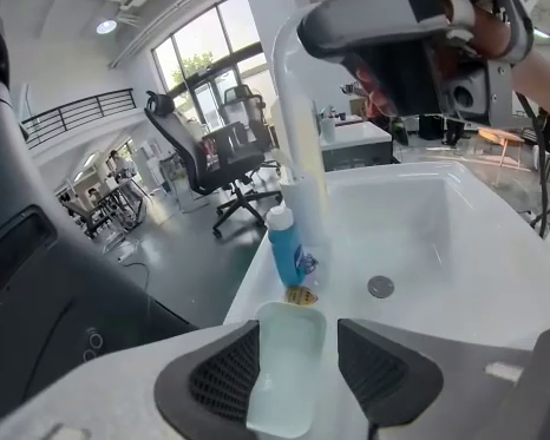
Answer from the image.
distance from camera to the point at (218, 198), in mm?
2183

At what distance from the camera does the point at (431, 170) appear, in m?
0.346

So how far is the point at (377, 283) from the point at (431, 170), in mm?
319

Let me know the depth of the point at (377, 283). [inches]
13.4

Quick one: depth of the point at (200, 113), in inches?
179.3

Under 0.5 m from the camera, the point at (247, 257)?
nope

